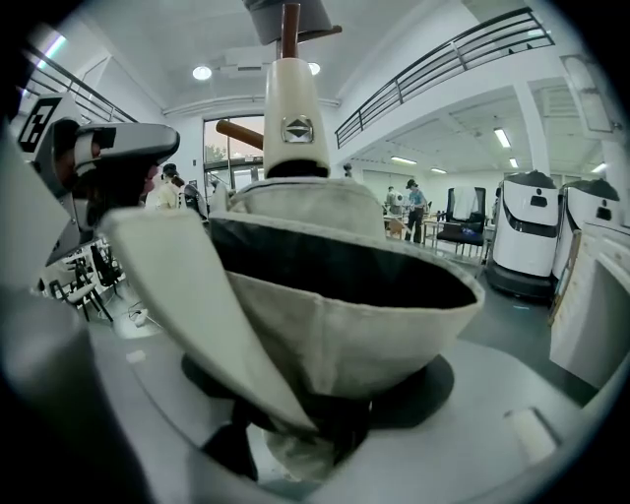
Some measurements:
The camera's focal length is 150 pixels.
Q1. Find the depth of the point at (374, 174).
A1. 5.33 m

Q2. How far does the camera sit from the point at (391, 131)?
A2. 2.48 m

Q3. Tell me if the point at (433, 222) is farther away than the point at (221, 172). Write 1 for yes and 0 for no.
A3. 0

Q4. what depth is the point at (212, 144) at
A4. 3.90 m

